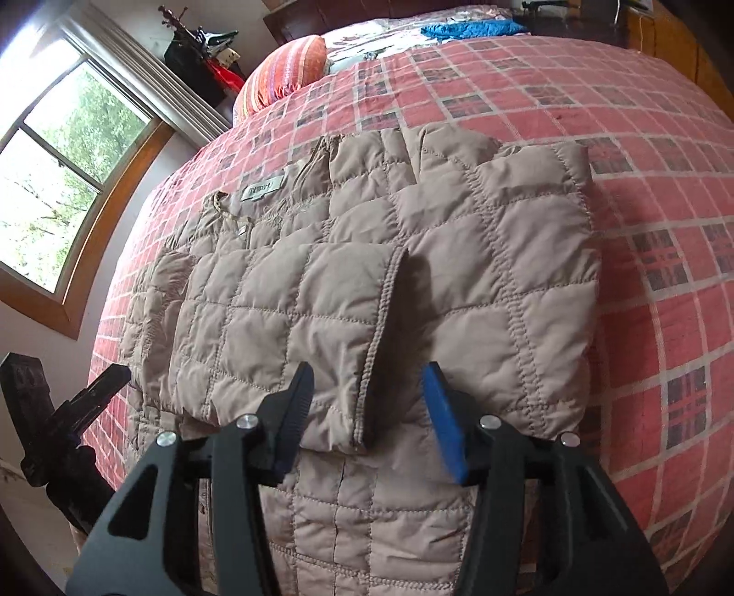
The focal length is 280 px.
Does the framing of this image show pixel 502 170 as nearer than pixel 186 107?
Yes

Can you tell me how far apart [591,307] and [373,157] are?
0.662 ft

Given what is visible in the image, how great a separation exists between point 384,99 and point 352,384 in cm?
31.8

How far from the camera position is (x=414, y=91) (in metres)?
0.260

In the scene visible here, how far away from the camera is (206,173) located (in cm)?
44.0

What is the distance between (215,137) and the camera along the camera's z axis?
5.026 ft

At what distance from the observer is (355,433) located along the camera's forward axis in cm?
12.1

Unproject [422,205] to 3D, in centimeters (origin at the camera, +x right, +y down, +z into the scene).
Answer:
(3.1, -5.4, 15.4)

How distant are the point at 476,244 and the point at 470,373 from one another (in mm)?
63

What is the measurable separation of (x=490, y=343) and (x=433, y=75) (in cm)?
33.5

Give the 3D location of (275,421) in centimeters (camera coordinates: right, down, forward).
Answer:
(-2.9, 3.7, 7.7)

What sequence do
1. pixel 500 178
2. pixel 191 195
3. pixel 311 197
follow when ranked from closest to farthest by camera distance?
pixel 500 178
pixel 311 197
pixel 191 195

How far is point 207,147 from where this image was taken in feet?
1.780

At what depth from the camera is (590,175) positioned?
0.392 ft

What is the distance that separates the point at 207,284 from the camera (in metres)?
0.200

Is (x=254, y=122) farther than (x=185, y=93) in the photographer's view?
No

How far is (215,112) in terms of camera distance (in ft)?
4.876

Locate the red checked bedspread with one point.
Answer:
(642,184)
